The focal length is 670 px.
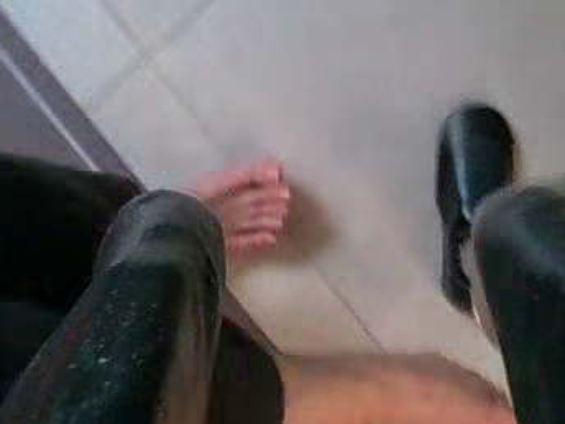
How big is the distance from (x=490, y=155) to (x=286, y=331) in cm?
27.7

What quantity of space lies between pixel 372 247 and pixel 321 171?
0.095 m

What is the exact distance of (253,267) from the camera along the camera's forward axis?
0.717 meters

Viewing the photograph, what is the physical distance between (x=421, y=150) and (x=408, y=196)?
0.049 m

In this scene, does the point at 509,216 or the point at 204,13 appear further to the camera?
the point at 204,13

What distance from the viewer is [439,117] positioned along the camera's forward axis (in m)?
0.667

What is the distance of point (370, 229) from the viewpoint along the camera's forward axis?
0.695m

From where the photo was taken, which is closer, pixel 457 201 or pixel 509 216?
pixel 509 216

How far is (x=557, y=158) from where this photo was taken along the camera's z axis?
654 millimetres

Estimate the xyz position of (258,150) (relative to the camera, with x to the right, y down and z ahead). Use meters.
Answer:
(-0.023, -0.064, 0.697)

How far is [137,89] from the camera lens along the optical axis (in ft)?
2.332

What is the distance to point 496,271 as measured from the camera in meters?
0.092

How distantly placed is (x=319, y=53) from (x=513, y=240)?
60.9cm

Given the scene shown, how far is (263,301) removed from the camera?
72.0cm

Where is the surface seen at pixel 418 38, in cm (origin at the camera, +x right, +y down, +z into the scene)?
(13.5, -17.1, 65.7)

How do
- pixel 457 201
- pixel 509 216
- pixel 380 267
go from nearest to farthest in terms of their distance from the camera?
pixel 509 216, pixel 457 201, pixel 380 267

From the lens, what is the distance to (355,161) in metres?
0.686

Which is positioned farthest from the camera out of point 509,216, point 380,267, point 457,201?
point 380,267

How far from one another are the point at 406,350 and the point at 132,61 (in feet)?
1.374

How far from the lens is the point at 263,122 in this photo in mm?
693

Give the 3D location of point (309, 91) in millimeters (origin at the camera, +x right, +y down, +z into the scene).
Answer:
(29, -123, 681)

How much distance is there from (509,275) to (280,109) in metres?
0.613
